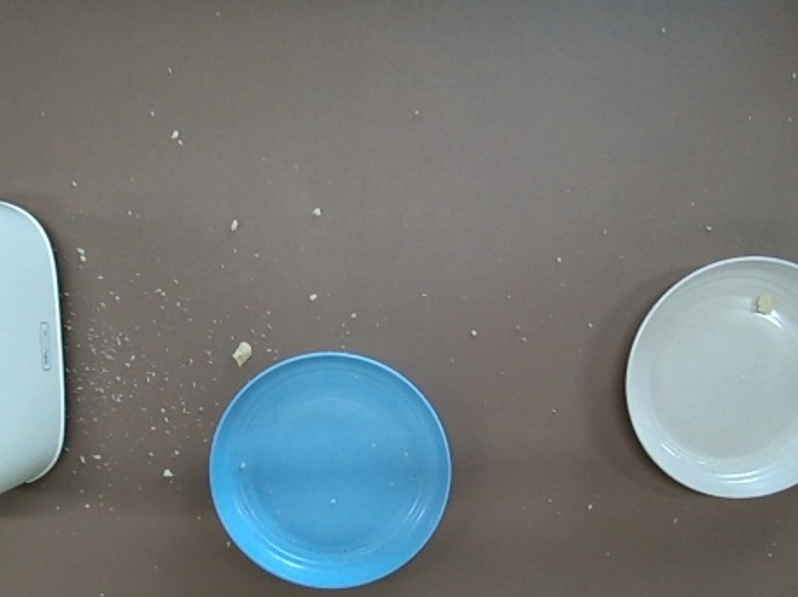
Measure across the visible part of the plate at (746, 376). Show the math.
True size ≈ 19.8 cm
Edge pixels: (746, 258), (746, 497)
Apparent size = 497 - 258 = 239 px
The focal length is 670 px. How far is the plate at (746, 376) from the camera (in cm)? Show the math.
Distance = focal length × true size / apparent size = 670 × 19.8 / 239 = 55.5 cm
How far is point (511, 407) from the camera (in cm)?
57.0
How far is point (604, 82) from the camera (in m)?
0.541
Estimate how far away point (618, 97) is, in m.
0.542
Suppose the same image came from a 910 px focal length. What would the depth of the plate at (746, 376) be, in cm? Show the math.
Distance = focal length × true size / apparent size = 910 × 19.8 / 239 = 75.4 cm
